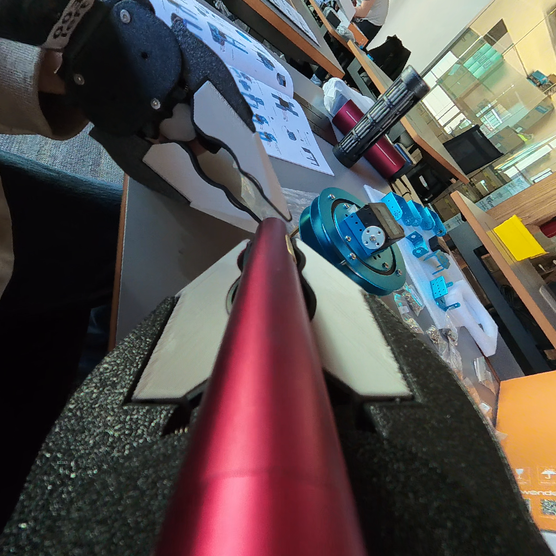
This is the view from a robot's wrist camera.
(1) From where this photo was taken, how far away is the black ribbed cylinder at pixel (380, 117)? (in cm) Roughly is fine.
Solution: approximately 48 cm
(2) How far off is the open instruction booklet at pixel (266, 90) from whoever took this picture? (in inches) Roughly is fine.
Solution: approximately 19 in
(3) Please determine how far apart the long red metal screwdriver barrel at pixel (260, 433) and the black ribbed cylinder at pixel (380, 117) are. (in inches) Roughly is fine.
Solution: approximately 23 in
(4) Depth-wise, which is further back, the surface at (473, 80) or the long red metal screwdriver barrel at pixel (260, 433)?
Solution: the surface at (473, 80)
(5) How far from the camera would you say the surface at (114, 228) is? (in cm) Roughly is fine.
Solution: approximately 41 cm
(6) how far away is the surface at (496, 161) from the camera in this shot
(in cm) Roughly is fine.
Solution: approximately 367 cm
